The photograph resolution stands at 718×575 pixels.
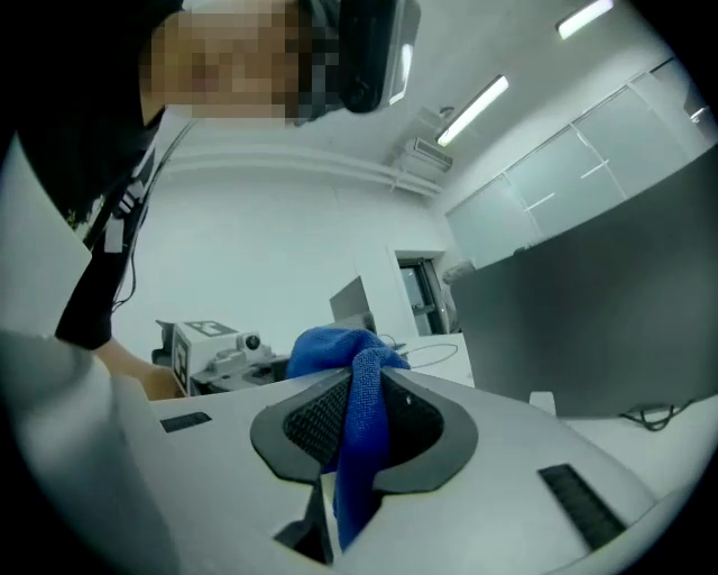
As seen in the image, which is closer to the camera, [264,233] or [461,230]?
[264,233]

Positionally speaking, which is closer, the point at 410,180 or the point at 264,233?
the point at 264,233

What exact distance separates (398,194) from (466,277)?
2.842 metres

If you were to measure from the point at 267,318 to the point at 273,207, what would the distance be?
3.892 feet

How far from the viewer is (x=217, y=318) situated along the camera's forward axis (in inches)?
44.41

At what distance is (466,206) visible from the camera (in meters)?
2.259

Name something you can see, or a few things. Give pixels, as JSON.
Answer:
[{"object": "blue cloth", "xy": [333, 349]}]

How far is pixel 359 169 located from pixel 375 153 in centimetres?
63.1

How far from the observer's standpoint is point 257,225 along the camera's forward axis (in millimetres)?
1490

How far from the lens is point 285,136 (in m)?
1.631

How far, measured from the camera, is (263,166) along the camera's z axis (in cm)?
169.6

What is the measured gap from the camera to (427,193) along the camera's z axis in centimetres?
258.9

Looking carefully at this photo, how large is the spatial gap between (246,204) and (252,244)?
50.6 centimetres

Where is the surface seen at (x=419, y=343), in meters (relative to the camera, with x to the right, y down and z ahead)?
(0.325, 0.347, 0.980)

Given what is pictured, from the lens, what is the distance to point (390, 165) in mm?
2577

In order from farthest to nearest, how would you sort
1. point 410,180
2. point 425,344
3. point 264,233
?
point 410,180
point 264,233
point 425,344

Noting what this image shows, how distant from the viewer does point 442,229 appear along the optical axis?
2694 mm

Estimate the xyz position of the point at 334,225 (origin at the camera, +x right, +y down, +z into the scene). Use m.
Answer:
(-0.356, -0.708, 1.885)
